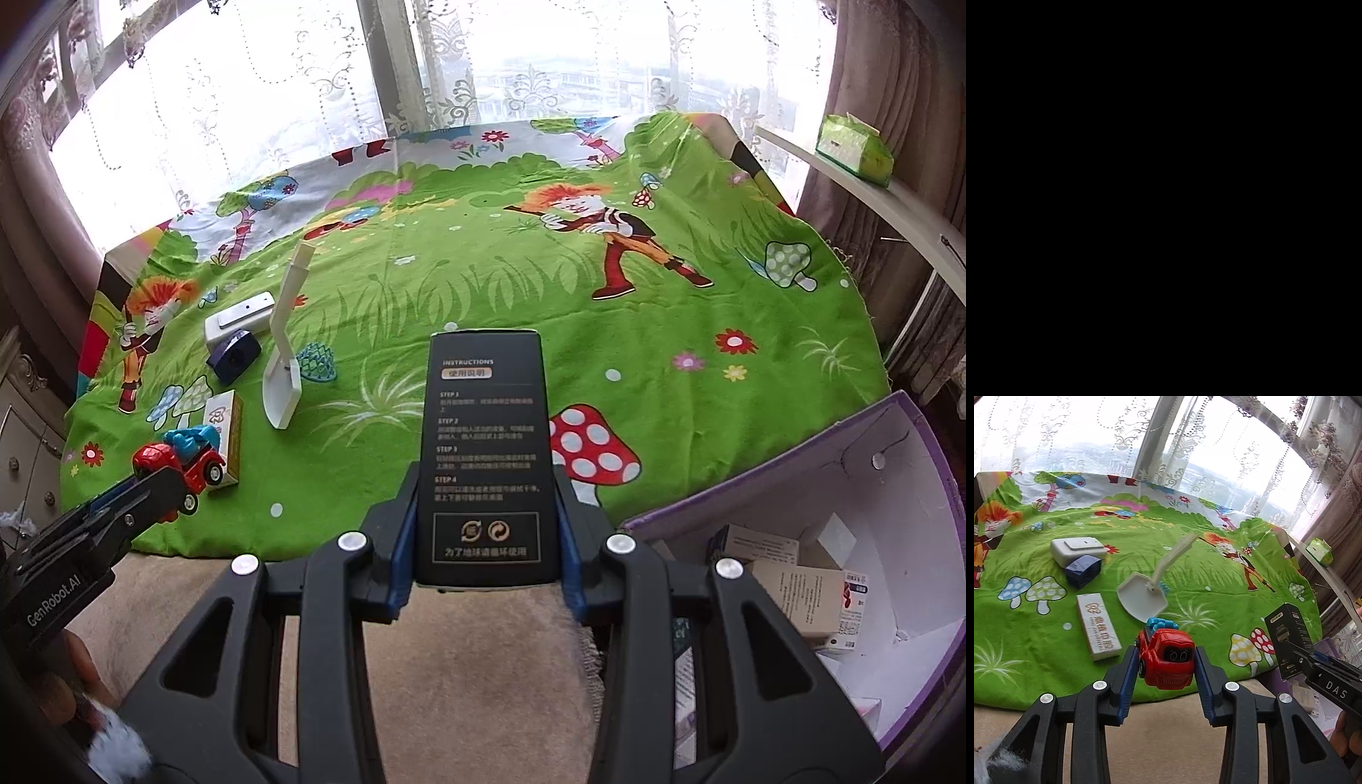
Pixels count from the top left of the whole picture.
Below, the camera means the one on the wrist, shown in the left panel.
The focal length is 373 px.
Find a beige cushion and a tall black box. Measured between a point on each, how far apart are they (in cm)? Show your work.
Beige cushion: at (484, 663), depth: about 11.0 cm
Tall black box: at (486, 459), depth: about 10.1 cm
Offset across the image: about 8.7 cm
Depth offset = 11.0 - 10.1 = 0.9 cm
Distance = sqrt(offset across the image^2 + depth offset^2) = sqrt(8.7^2 + 0.9^2) = 8.7 cm
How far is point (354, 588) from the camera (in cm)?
6.6
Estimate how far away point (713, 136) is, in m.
0.315
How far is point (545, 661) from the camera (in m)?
0.118
